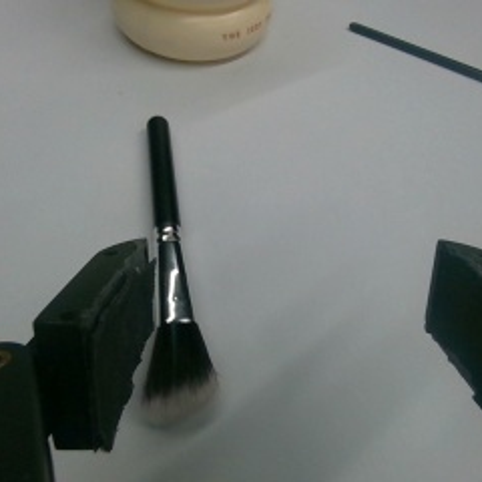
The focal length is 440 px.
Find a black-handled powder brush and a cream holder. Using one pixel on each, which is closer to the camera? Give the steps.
Black-handled powder brush: at (179, 386), depth ≈ 15.3 cm
Cream holder: at (195, 31), depth ≈ 24.7 cm
Compare the depths: 15.3 < 24.7
Closer to the camera: black-handled powder brush
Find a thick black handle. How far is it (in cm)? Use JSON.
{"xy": [165, 207], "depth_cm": 19.6}
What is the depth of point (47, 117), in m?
0.232
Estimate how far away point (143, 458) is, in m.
0.144
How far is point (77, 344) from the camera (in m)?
0.067
